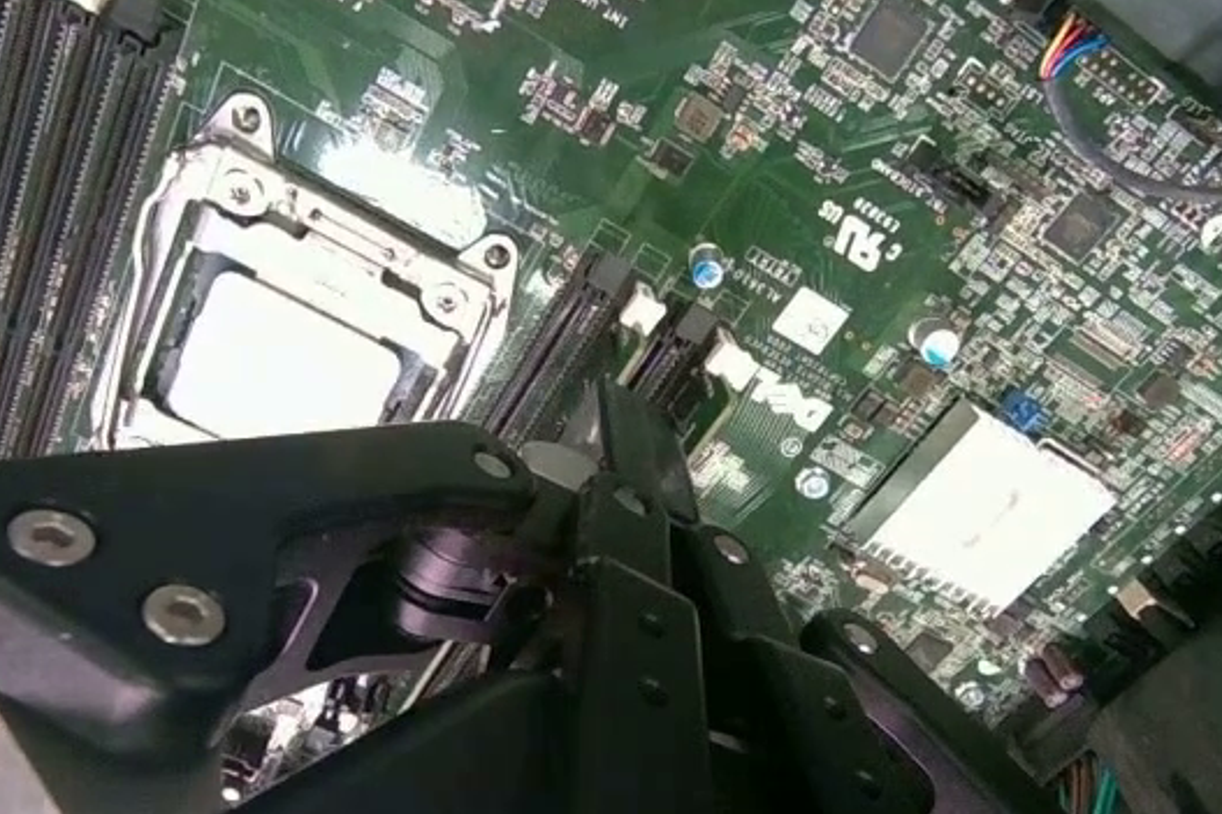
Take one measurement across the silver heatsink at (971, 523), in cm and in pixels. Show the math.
Physical size ≈ 4.0 cm
Edges: (926, 574), (1039, 448)
Size in pixels = √((1039 − 926)² + (574 − 448)²) = 169 px
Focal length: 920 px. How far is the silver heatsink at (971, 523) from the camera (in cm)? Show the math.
Distance = focal length × physical size ÷ size in pixels = 920 × 4.0 ÷ 169 = 21.8 cm
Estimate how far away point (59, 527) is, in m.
0.074
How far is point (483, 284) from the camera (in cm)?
19.3
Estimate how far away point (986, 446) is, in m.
0.209
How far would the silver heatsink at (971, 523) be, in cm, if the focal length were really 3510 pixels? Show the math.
Distance = focal length × physical size ÷ size in pixels = 3510 × 4.0 ÷ 169 = 83.1 cm
